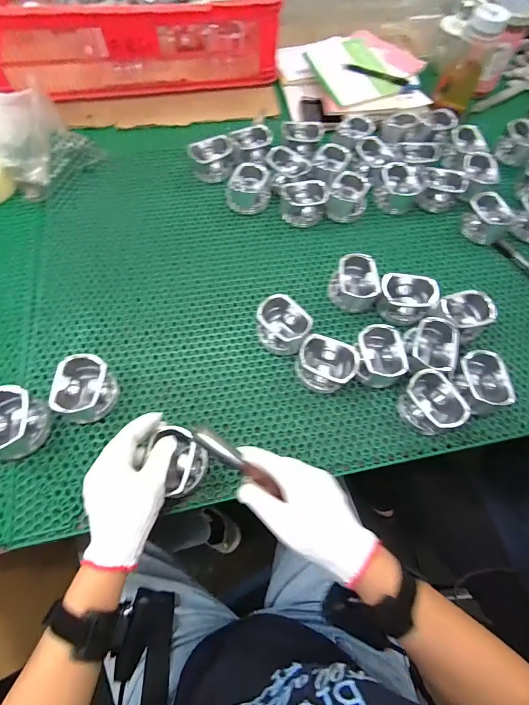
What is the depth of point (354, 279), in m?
0.494
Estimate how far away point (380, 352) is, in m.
0.445
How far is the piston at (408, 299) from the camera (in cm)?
51.6
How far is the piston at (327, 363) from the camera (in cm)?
46.4
